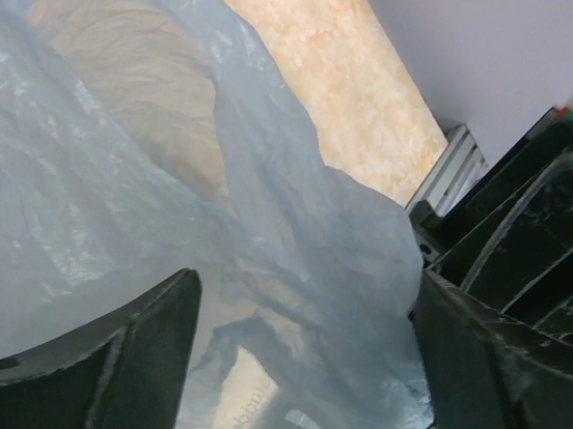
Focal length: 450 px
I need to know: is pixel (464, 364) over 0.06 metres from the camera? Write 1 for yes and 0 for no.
1
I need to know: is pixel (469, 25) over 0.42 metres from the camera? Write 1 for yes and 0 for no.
1
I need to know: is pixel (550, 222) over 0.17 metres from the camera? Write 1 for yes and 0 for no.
0
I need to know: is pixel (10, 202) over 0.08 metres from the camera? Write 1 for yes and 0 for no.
1
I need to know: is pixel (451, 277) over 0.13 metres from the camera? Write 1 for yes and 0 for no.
1
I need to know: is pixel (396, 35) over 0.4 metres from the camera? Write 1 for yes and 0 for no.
1
